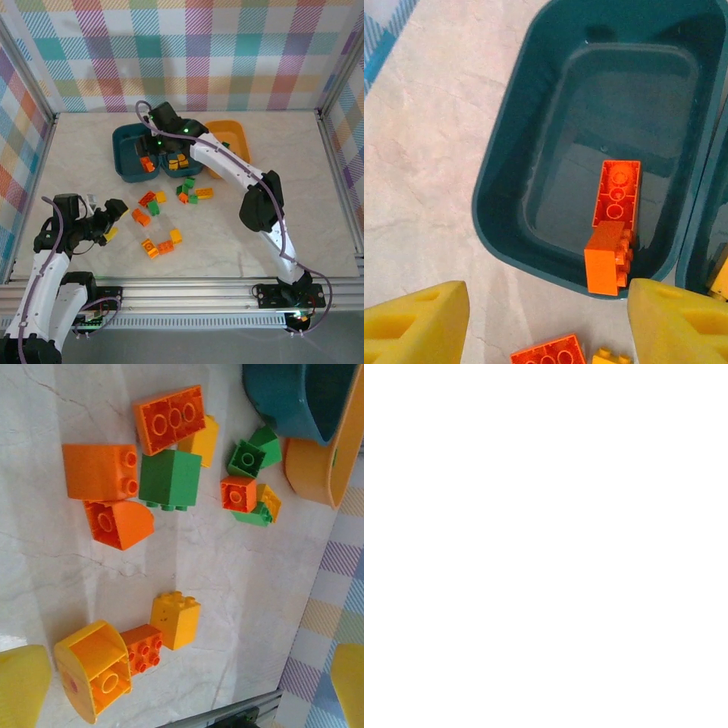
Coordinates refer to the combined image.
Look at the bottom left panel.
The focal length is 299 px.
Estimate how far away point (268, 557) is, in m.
0.47
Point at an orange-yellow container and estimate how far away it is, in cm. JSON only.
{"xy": [328, 469], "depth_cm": 37.4}
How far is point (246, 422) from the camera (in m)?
0.32
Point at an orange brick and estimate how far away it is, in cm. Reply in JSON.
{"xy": [143, 648], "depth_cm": 23.9}
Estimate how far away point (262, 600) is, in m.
0.50
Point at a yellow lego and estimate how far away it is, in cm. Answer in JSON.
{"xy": [177, 618], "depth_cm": 25.5}
